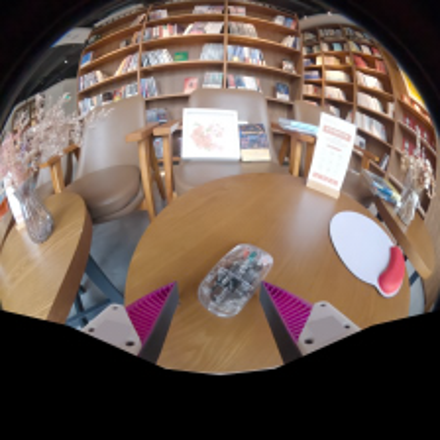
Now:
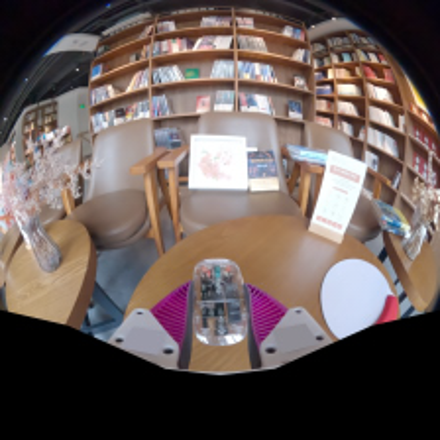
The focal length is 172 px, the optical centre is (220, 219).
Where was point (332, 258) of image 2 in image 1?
[333, 209]
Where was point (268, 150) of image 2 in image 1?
[258, 123]
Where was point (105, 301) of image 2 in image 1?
[99, 278]
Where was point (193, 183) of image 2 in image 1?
[186, 153]
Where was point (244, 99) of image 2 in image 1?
[232, 80]
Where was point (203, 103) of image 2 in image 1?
[191, 84]
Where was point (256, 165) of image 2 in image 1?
[247, 137]
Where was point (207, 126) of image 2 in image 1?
[198, 101]
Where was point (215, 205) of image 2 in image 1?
[209, 172]
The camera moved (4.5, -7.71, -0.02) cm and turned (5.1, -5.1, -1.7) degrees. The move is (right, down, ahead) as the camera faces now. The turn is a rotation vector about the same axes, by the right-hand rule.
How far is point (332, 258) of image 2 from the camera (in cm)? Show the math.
In image 1: (333, 209)
Lens distortion: too large to triangulate
Estimated depth ~ 33.7 cm
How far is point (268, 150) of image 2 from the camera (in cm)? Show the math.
In image 1: (258, 123)
Lens distortion: too large to triangulate
Estimated depth ~ 88.1 cm
